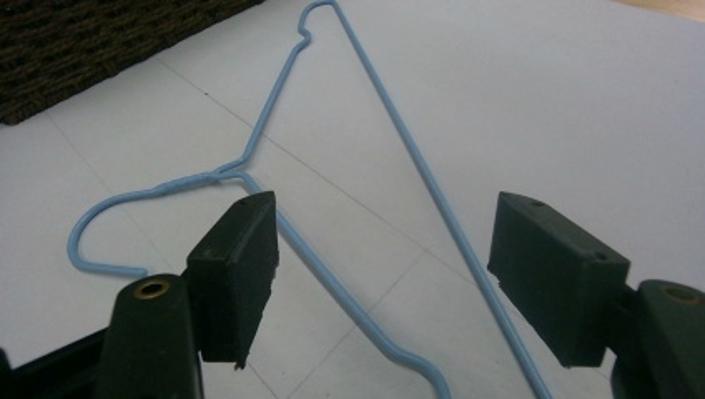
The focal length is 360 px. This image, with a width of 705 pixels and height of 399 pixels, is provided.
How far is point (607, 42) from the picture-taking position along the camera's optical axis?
27.2cm

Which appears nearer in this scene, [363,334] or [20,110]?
[363,334]

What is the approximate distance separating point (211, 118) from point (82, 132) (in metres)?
0.093

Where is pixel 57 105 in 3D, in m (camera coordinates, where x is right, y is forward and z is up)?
(-0.224, 0.273, 0.071)

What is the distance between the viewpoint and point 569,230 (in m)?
0.077

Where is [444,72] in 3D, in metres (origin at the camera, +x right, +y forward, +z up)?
(0.068, 0.265, 0.093)

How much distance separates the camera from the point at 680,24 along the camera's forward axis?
0.279 metres

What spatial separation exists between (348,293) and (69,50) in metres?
0.273

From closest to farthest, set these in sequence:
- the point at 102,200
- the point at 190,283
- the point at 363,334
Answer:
the point at 190,283 → the point at 363,334 → the point at 102,200

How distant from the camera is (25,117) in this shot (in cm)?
26.3

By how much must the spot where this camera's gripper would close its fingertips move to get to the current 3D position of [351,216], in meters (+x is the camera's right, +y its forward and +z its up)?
(-0.009, 0.081, -0.003)

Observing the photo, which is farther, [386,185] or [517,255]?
[386,185]

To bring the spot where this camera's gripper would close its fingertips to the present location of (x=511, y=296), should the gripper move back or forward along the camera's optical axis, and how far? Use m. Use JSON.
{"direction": "back", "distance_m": 0.022}

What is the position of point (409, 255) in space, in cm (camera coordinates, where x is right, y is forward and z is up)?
(2.8, 17.7, -2.7)

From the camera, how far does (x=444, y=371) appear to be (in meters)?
0.144

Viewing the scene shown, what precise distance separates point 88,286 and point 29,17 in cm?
19.5

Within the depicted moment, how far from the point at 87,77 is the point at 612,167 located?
36.8 cm

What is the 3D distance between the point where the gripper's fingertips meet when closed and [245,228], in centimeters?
4.6

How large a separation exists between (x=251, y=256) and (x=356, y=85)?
21.0 cm

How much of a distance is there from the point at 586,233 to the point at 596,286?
1.3cm

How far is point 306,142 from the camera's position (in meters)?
0.230

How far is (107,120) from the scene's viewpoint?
10.17 inches

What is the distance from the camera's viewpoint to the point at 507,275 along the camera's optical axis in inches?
3.62

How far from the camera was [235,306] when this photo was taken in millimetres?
69

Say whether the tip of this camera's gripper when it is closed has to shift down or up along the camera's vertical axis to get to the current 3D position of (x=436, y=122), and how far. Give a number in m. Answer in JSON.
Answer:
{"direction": "up", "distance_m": 0.056}

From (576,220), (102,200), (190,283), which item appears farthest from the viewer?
(102,200)

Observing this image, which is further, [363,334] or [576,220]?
[576,220]
